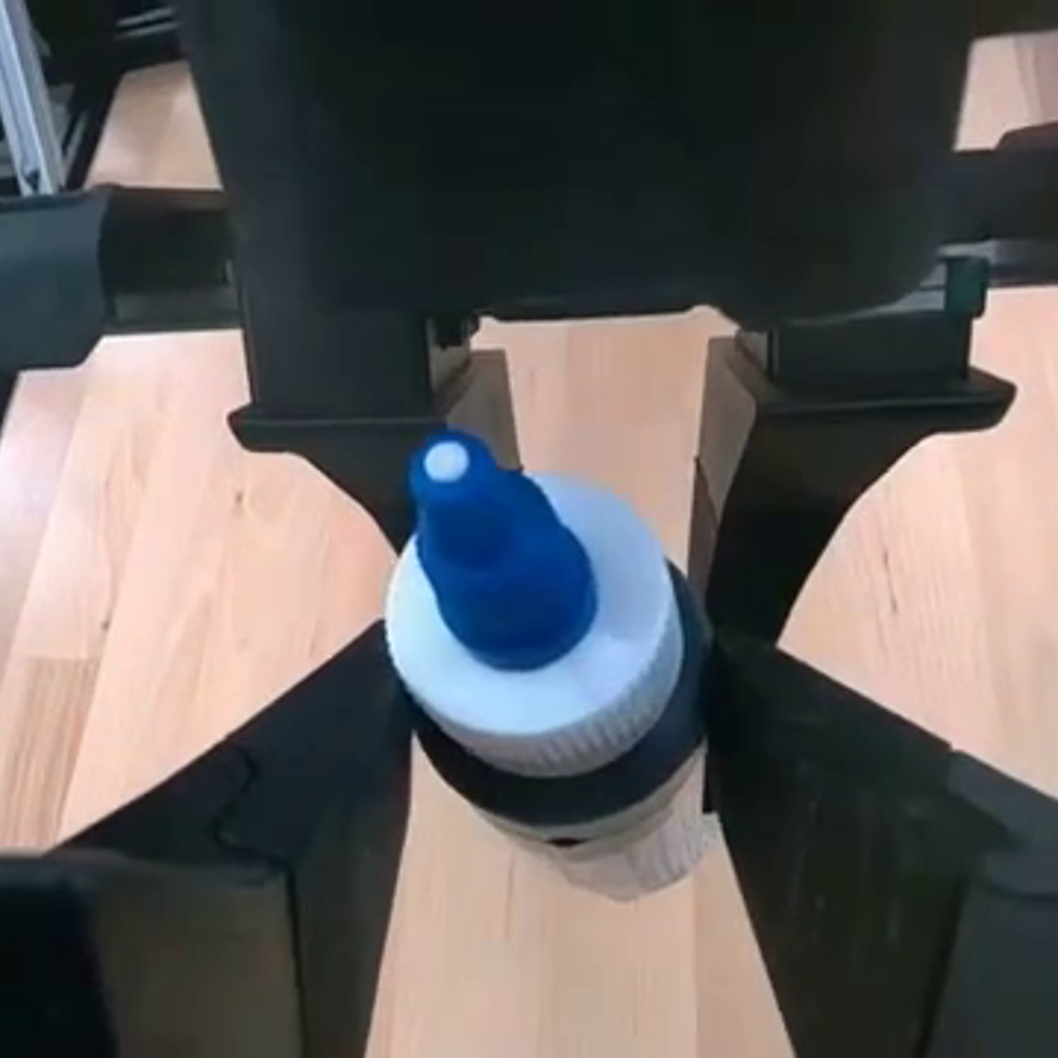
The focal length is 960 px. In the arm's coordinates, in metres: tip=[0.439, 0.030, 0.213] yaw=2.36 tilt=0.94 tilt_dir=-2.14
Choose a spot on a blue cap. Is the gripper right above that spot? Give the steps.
Blue cap: pixel (504, 556)
Where the gripper would land: (560, 690)
Error right in the image ≈ 0.002 m
Error up in the image ≈ -0.002 m
Image right, in the arm's axes = (cos(yaw), sin(yaw)) = (cos(2.36), sin(2.36)) = (-0.710, 0.704)
Image up, in the arm's axes = (-sin(yaw), cos(yaw)) = (-0.704, -0.710)
Move = error right × image right + error up × image up = 0.002 × (-0.710, 0.704) + (-0.002) × (-0.704, -0.710) = (0.000, 0.003) m
Goal = tip + move = (0.439, 0.030) + (0.000, 0.003) = (0.439, 0.033) m
Length of the move = √(0.000² + 0.003²) = 0.003 m
Lined up (within 0.02 m)? 0.003 < 0.02, so yes
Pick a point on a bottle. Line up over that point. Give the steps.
Bottle: pixel (548, 636)
Where the gripper would land: (560, 690)
Error right in the image ≈ 0.004 m
Error up in the image ≈ -0.005 m, after correcting for the viewing angle (in raw pixels, the point is above the landing spot)
Image right, in the arm's axes = (cos(yaw), sin(yaw)) = (cos(2.36), sin(2.36)) = (-0.710, 0.704)
Image up, in the arm's axes = (-sin(yaw), cos(yaw)) = (-0.704, -0.710)
Move = error right × image right + error up × image up = 0.004 × (-0.710, 0.704) + (-0.005) × (-0.704, -0.710) = (0.001, 0.006) m
Goal = tip + move = (0.439, 0.030) + (0.001, 0.006) = (0.440, 0.036) m
Length of the move = √(0.001² + 0.006²) = 0.006 m
Lined up before moving (within 0.02 m)? 0.006 < 0.02, so yes
